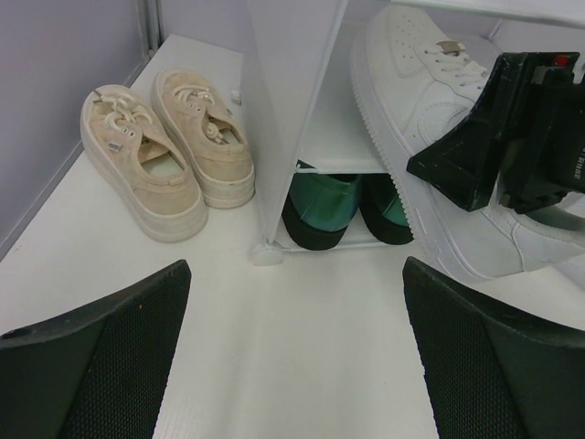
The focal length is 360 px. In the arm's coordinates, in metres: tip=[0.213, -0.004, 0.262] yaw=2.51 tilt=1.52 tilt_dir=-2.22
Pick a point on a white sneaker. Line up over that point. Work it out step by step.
White sneaker: at (417, 81)
Going straight down, the gripper lands at: (239, 391)
Gap right in the picture: about 0.110 m
Gap up in the picture: about 0.200 m
Picture right, in the arm's axes = (cos(yaw), sin(yaw)) = (cos(2.51), sin(2.51)) = (-0.807, 0.590)
Picture up, in the arm's axes = (-sin(yaw), cos(yaw)) = (-0.590, -0.807)
Move = gap right * picture right + gap up * picture up = 0.110 * (-0.807, 0.590) + 0.200 * (-0.590, -0.807) = (-0.207, -0.097) m
Target = tip + move = (0.213, -0.004) + (-0.207, -0.097) = (0.006, -0.101) m
Distance to move = sqrt((-0.207)^2 + (-0.097)^2) = 0.229 m
Lined up before the move (within 0.02 m)? 0.229 >= 0.02, so no
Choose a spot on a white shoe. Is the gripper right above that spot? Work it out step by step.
White shoe: at (129, 148)
Going straight down, the gripper lands at: (239, 391)
Gap right in the picture: about -0.150 m
Gap up in the picture: about 0.226 m
Picture right, in the arm's axes = (cos(yaw), sin(yaw)) = (cos(2.51), sin(2.51)) = (-0.807, 0.590)
Picture up, in the arm's axes = (-sin(yaw), cos(yaw)) = (-0.590, -0.807)
Move = gap right * picture right + gap up * picture up = -0.150 * (-0.807, 0.590) + 0.226 * (-0.590, -0.807) = (-0.012, -0.271) m
Target = tip + move = (0.213, -0.004) + (-0.012, -0.271) = (0.201, -0.275) m
Distance to move = sqrt((-0.012)^2 + (-0.271)^2) = 0.271 m
Lined up (within 0.02 m)? 0.271 >= 0.02, so no
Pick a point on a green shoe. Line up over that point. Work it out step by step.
Green shoe: at (322, 205)
Going straight down, the gripper lands at: (239, 391)
Gap right in the picture: about 0.067 m
Gap up in the picture: about 0.176 m
Picture right, in the arm's axes = (cos(yaw), sin(yaw)) = (cos(2.51), sin(2.51)) = (-0.807, 0.590)
Picture up, in the arm's axes = (-sin(yaw), cos(yaw)) = (-0.590, -0.807)
Move = gap right * picture right + gap up * picture up = 0.067 * (-0.807, 0.590) + 0.176 * (-0.590, -0.807) = (-0.158, -0.103) m
Target = tip + move = (0.213, -0.004) + (-0.158, -0.103) = (0.055, -0.107) m
Distance to move = sqrt((-0.158)^2 + (-0.103)^2) = 0.189 m
Lined up before the move (within 0.02 m)? 0.189 >= 0.02, so no
